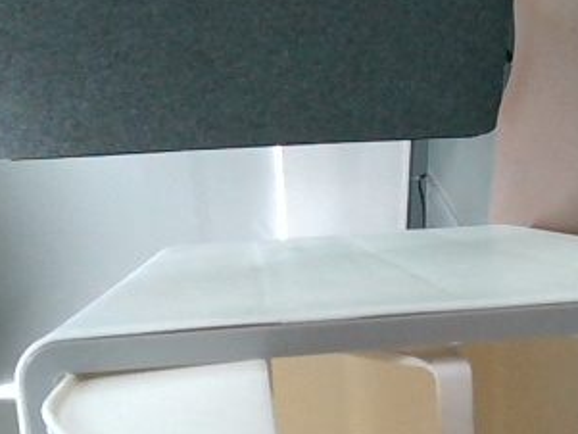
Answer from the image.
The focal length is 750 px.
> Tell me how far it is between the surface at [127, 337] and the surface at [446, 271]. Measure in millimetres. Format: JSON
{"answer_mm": 155}
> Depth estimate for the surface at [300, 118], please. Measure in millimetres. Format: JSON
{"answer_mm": 2750}
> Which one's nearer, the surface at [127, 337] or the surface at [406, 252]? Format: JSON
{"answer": "surface at [127, 337]"}
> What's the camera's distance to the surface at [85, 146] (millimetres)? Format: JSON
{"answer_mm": 2731}
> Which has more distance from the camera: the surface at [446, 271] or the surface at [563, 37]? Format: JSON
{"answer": "surface at [563, 37]"}
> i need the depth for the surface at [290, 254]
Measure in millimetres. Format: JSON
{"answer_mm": 481}
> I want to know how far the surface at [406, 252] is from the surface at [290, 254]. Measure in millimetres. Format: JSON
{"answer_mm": 80}
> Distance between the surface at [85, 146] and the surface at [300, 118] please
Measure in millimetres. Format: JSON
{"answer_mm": 774}
